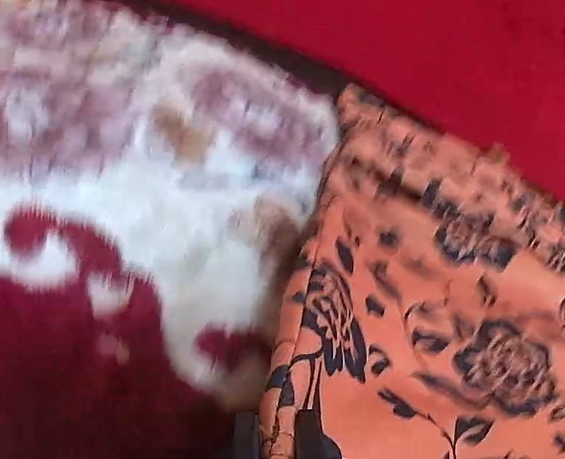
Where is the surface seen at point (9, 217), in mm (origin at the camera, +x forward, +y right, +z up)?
(184, -126, 10)

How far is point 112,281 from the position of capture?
0.19 m

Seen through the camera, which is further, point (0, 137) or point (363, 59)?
point (363, 59)

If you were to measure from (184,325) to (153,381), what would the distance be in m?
0.03

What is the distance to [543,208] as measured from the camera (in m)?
0.46

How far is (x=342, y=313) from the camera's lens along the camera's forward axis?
23.4 centimetres

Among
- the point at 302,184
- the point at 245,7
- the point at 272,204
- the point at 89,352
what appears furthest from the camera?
the point at 245,7

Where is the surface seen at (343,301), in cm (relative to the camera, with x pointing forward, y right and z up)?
(24.1, 3.3, -3.8)

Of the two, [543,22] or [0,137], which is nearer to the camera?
[0,137]

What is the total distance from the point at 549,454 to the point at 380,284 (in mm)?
148

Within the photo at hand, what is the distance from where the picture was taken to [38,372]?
0.15 meters

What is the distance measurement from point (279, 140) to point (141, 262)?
18.4 centimetres

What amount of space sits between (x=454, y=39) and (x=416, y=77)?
0.08 meters

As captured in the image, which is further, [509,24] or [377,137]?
[509,24]

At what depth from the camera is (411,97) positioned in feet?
1.78

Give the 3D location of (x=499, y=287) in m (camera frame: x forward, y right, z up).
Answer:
(0.298, 0.156, -0.037)

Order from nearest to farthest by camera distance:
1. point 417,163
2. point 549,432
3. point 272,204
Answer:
point 549,432
point 272,204
point 417,163

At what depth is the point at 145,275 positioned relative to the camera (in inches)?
7.92

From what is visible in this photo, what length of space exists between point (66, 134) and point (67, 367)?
5.62 inches

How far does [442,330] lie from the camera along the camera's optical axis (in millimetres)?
259

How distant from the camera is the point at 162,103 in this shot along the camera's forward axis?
0.984 feet

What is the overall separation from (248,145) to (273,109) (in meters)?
0.08

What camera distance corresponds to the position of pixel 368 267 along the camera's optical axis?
0.916 feet
